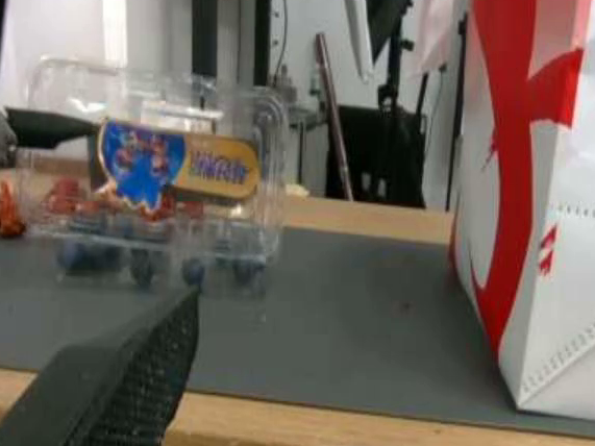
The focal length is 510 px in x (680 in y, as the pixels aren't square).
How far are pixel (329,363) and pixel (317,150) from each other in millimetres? around 2271 mm
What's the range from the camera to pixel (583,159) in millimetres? around 249 mm
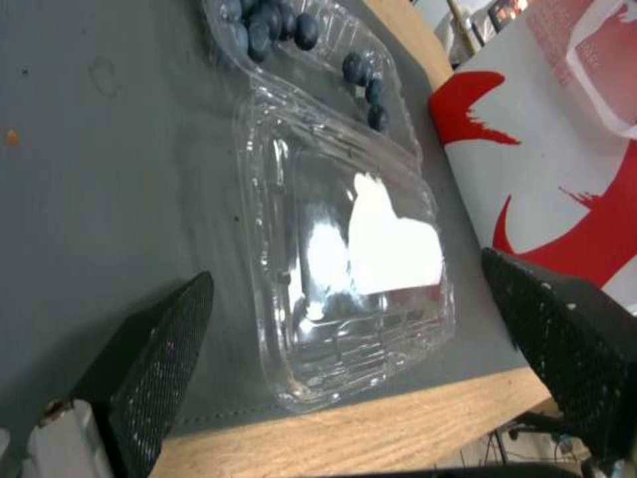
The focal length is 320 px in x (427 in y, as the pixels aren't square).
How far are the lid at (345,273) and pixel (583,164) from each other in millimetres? around 303 mm
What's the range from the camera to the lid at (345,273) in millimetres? around 186 mm
